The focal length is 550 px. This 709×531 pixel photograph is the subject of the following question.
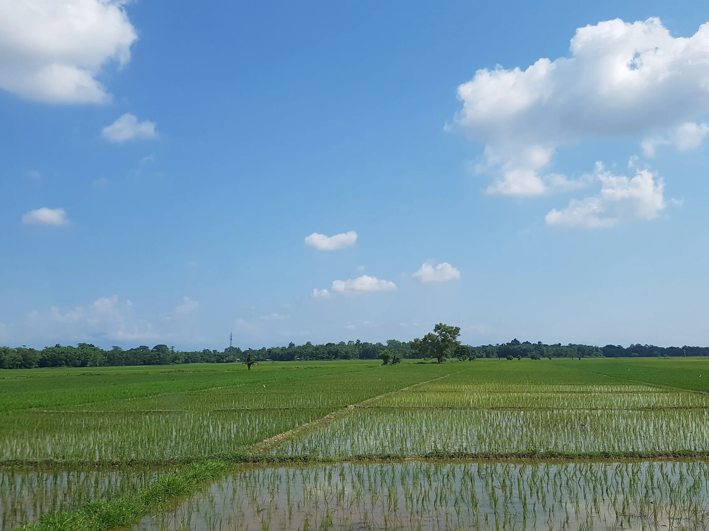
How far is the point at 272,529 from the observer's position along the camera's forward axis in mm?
7307

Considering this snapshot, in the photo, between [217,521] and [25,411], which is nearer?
[217,521]

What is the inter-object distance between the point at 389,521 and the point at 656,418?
13.2 metres

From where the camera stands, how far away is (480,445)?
12.7 metres

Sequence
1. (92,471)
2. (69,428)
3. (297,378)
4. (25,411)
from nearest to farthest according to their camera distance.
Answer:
1. (92,471)
2. (69,428)
3. (25,411)
4. (297,378)

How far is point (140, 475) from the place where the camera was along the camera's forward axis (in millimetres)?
10283

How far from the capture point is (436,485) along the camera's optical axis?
9.39 metres

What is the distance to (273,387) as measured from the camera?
33643 mm

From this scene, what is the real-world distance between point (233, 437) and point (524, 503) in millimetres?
8188

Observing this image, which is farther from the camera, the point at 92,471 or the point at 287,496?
the point at 92,471

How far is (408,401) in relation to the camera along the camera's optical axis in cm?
2333

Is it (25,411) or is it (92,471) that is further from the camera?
(25,411)

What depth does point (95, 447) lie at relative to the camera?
1290 centimetres

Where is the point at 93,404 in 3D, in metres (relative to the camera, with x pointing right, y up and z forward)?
(-11.01, -5.91, 23.74)

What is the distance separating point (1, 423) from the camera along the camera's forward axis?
1774 cm

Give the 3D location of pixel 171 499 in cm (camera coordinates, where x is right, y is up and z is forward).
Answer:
(-281, -362, 861)

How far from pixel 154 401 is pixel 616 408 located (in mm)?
19190

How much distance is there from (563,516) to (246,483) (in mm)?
5216

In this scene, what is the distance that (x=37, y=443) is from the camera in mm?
13679

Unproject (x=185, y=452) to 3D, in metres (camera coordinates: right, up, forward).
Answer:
(-3.67, -4.08, 12.12)

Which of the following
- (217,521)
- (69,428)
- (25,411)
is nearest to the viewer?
(217,521)

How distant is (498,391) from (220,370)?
52.2 meters

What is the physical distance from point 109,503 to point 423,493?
469cm
